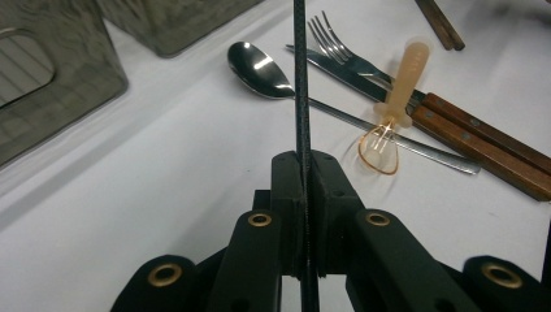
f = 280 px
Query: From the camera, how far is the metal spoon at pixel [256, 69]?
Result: 190 millimeters or so.
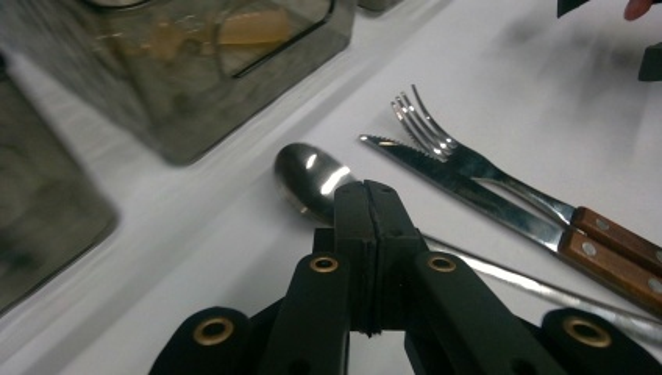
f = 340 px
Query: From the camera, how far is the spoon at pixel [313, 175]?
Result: 147 millimeters or so.
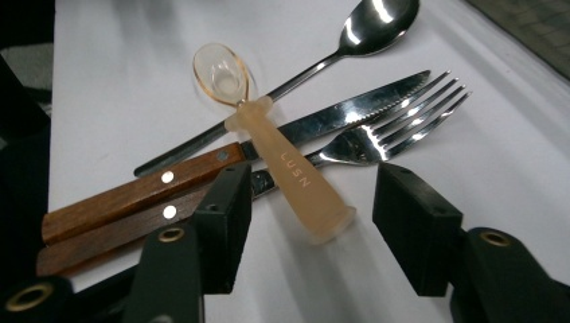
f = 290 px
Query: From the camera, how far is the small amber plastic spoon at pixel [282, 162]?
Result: 121 millimeters or so.
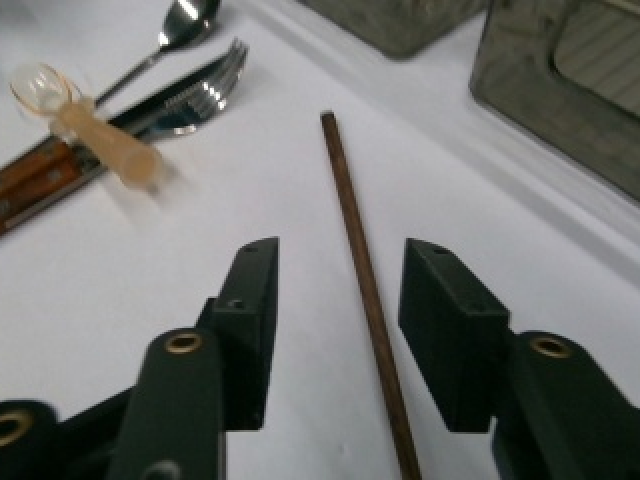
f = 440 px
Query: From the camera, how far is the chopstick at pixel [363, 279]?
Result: 165 millimeters or so.
